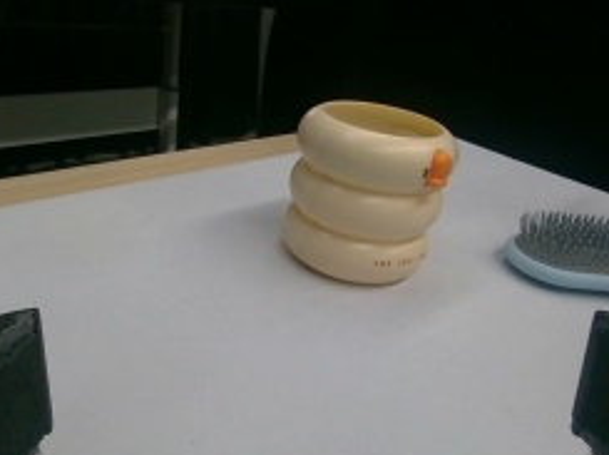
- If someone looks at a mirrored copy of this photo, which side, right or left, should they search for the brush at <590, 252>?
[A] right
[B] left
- [B]
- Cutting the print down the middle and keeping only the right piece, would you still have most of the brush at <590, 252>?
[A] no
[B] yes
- [B]
